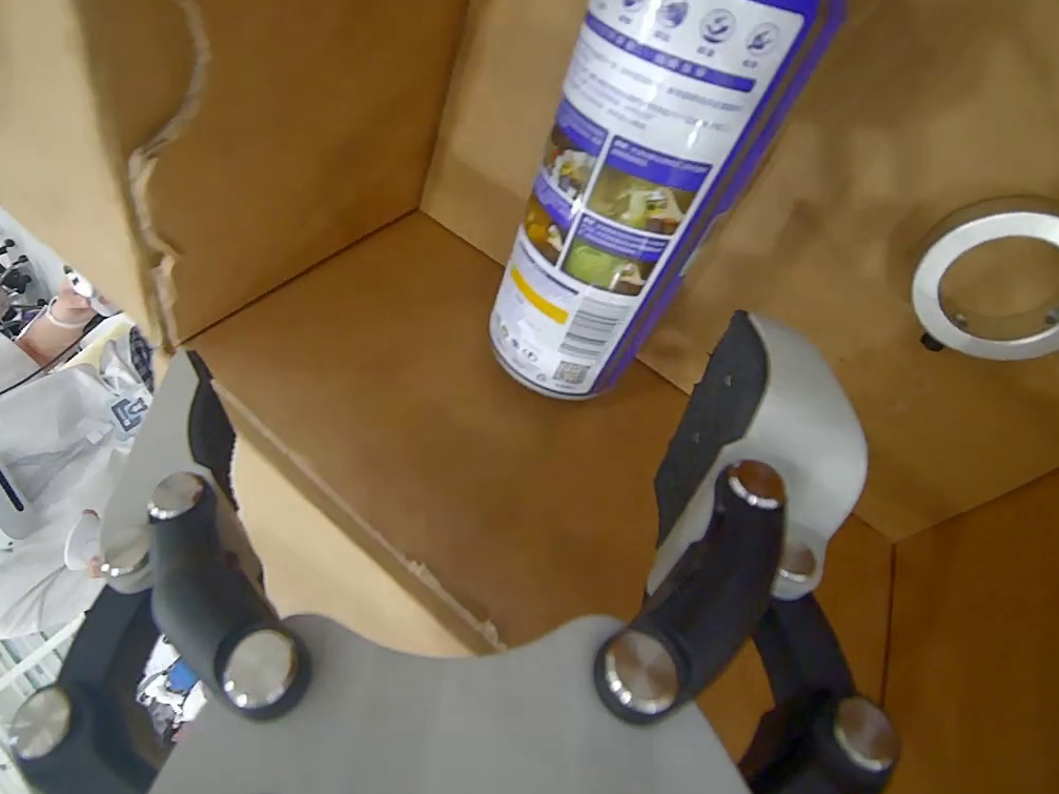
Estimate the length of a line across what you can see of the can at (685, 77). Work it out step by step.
Real span: about 6.1 cm
Endpoints: (583, 19), (778, 131)
Apparent span = sqrt((778 - 583)^2 + (131 - 19)^2) = 225 px
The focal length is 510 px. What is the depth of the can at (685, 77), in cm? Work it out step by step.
Depth = focal length * real span / apparent span = 510 * 6.1 / 225 = 13.8 cm
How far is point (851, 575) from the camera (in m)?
0.203
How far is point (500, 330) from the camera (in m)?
0.210
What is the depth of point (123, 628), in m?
0.073
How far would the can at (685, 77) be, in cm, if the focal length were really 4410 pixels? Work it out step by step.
Depth = focal length * real span / apparent span = 4410 * 6.1 / 225 = 119.6 cm
